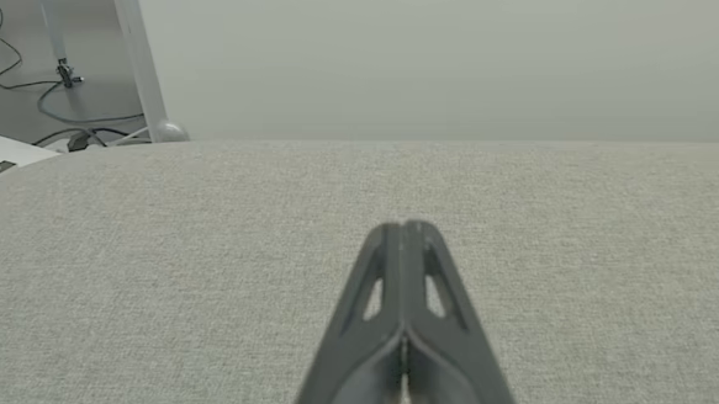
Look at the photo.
From the camera, how far is pixel (11, 111), in millimeters? Reply in plain English. Approximately 1215 millimetres.
From the camera, how far is pixel (127, 381), in millimeters? Reply in plain English. Approximately 260 millimetres.
From the camera, how far is pixel (162, 43), in millimeters? Reply in plain English. Approximately 645 millimetres.
From the camera, how far is pixel (278, 360), in millimeters? Reply in plain English. Approximately 263 millimetres.
From the camera, how far is pixel (217, 387), in millimeters? Reply in plain English. Approximately 254 millimetres.
From the camera, how far is pixel (554, 367), in millimeters? Reply in plain English. Approximately 252 millimetres.
Give me the range from the camera to pixel (416, 210). [millimeters] Reply in plain English. It's about 351 millimetres away.
How far is pixel (127, 381) located from pixel (554, 367), in millimeters? Reply in plain English. It's about 182 millimetres.
